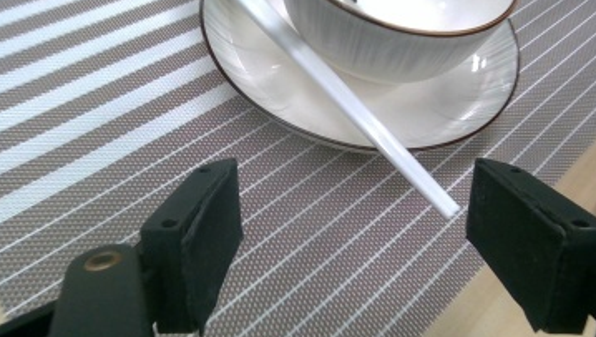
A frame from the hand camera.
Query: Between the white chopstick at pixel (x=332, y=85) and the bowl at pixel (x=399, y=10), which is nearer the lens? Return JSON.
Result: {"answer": "white chopstick"}
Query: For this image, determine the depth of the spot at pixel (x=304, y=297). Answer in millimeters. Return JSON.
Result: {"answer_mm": 160}
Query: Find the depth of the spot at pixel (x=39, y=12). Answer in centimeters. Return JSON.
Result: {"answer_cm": 22}
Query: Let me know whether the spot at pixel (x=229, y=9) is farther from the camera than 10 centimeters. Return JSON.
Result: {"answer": true}
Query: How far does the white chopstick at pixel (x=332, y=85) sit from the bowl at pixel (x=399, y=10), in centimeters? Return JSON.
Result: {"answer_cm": 7}
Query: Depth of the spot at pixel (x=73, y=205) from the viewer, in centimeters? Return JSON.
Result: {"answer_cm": 17}
